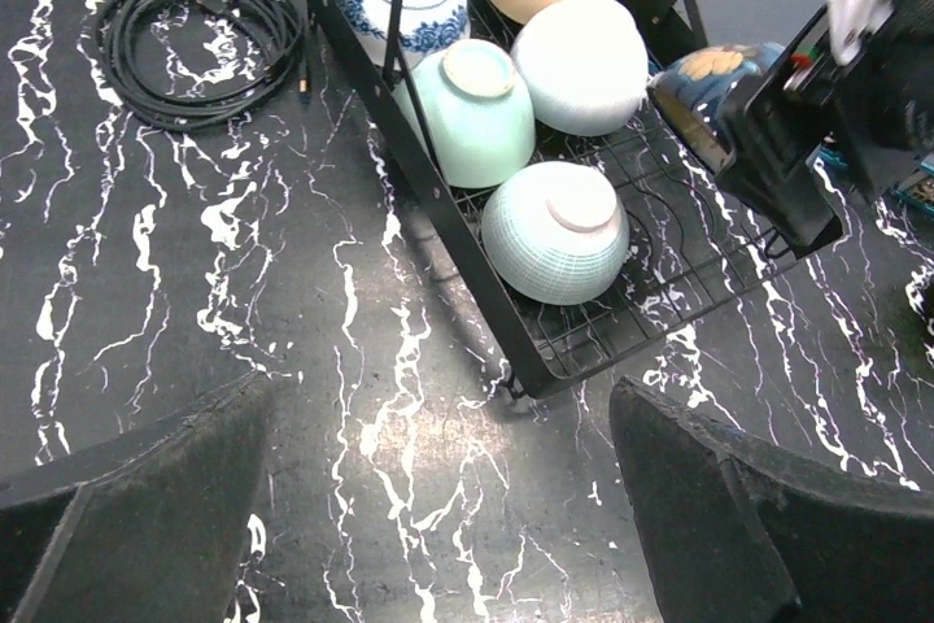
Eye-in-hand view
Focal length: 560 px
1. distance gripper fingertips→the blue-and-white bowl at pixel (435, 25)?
0.382 m
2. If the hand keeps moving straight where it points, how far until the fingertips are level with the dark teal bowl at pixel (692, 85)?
0.237 m
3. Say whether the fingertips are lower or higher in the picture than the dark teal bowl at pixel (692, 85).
Lower
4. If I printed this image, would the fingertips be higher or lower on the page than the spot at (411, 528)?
Higher
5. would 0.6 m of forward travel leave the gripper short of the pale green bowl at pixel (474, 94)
No
